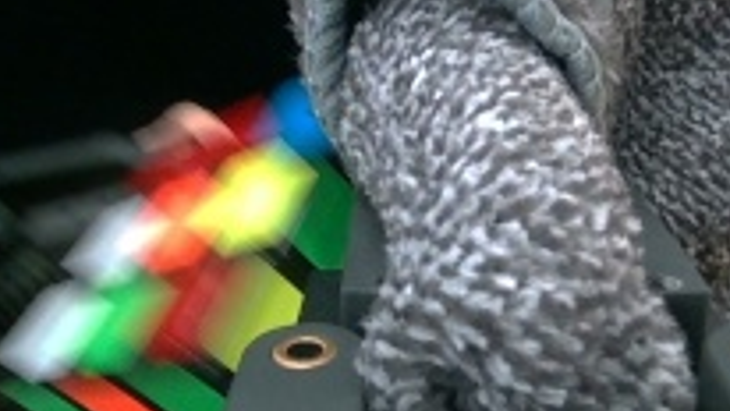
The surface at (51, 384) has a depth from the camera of 117 mm.
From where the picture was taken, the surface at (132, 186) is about 192 mm away.
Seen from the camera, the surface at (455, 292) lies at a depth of 66 mm.
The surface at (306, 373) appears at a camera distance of 72 mm.
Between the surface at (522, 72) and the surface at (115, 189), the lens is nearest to the surface at (522, 72).
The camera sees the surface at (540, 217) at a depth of 67 mm.
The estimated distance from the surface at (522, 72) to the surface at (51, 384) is 84 mm.
